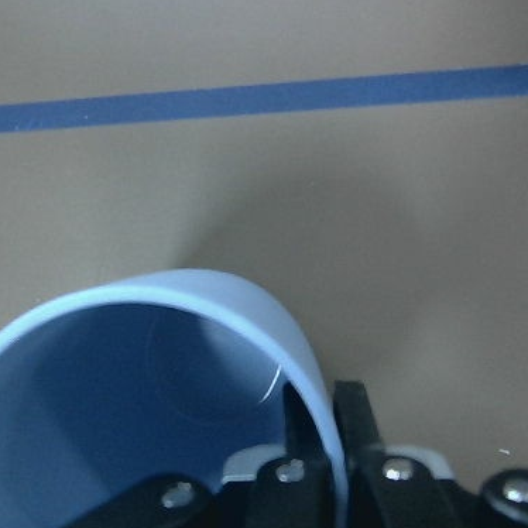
What's the remaining forward stroke to the small pale blue-white cup? -> 5.5 centimetres.
Relative to where the hand is now, is the small pale blue-white cup left or right? -> The small pale blue-white cup? left.
